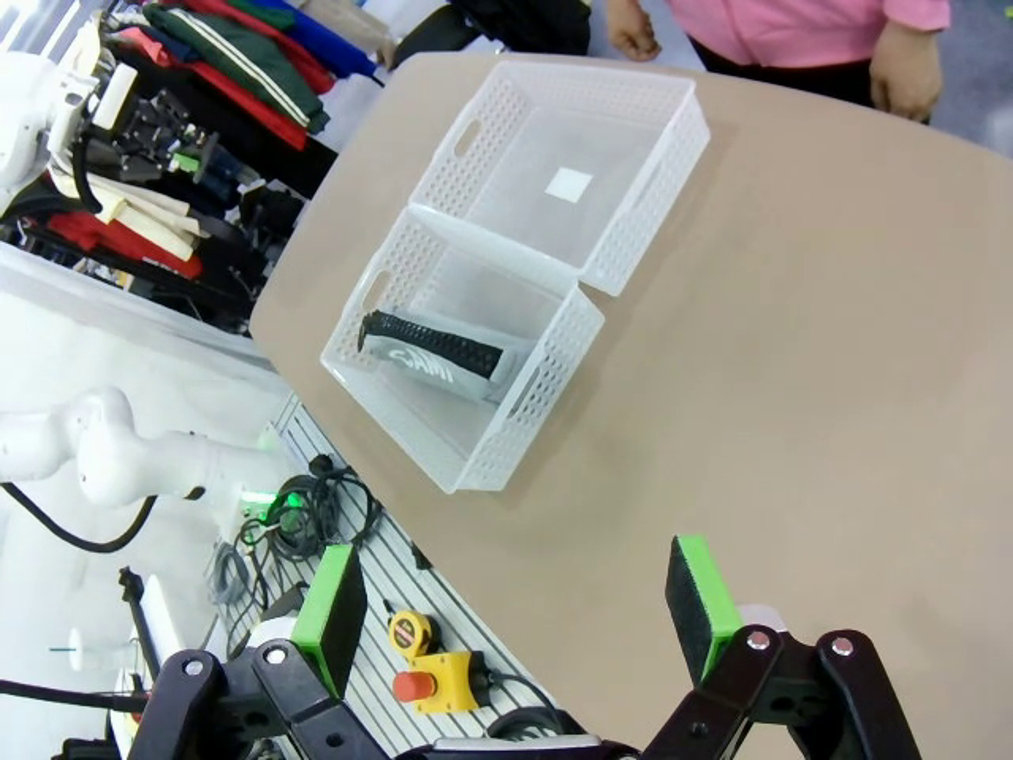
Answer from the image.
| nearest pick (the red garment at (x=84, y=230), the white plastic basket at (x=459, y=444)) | The white plastic basket. |
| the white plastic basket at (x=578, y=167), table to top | 3 inches. |
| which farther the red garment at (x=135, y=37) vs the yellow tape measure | The red garment. |
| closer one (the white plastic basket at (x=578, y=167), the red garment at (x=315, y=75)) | The white plastic basket. |
